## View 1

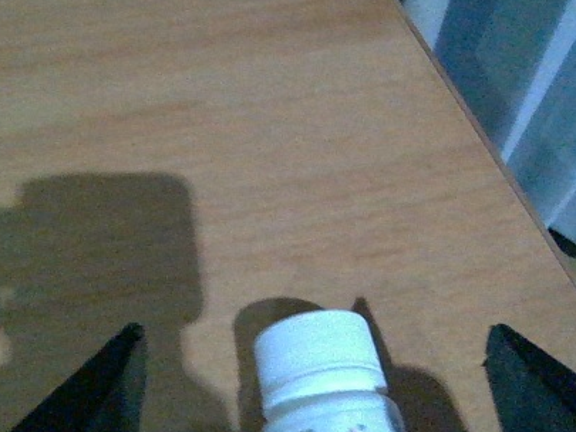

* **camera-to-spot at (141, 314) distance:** 7 inches
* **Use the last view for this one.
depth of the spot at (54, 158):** 8 inches
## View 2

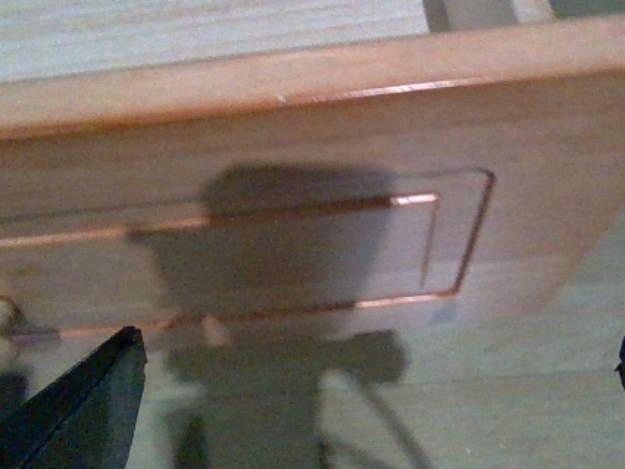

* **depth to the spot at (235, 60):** 4 inches
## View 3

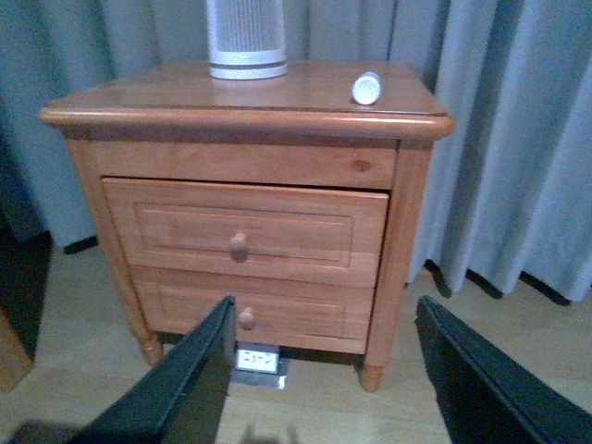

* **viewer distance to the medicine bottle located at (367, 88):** 16 inches
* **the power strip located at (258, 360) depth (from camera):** 27 inches
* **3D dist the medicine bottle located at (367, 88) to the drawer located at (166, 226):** 13 inches
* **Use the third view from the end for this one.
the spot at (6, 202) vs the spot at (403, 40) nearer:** the spot at (6, 202)
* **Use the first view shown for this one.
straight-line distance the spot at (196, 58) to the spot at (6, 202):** 4 inches
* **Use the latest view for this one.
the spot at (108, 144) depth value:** 19 inches
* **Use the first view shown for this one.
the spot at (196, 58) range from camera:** 9 inches
